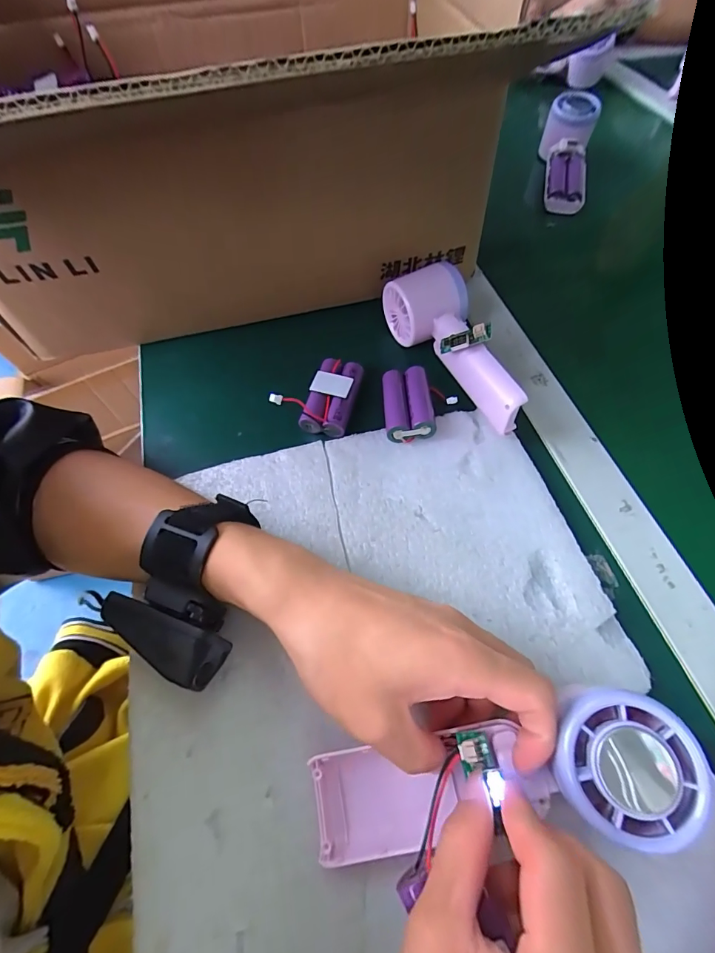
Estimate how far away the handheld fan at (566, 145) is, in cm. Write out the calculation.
Edges: (576, 90), (555, 214)
True size: about 15.6 cm
Size in pixels = sqrt((576 - 555)^2 + (214 - 90)^2) = 126 px
Focal length: about 420 px
Depth = focal length * true size / size in pixels = 420 * 15.6 / 126 = 52.0 cm
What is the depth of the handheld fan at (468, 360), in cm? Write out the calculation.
Edges: (414, 271), (503, 434)
True size: about 14.7 cm
Size in pixels = sqrt((503 - 414)^2 + (434 - 271)^2) = 186 px
Depth = focal length * true size / size in pixels = 420 * 14.7 / 186 = 33.2 cm
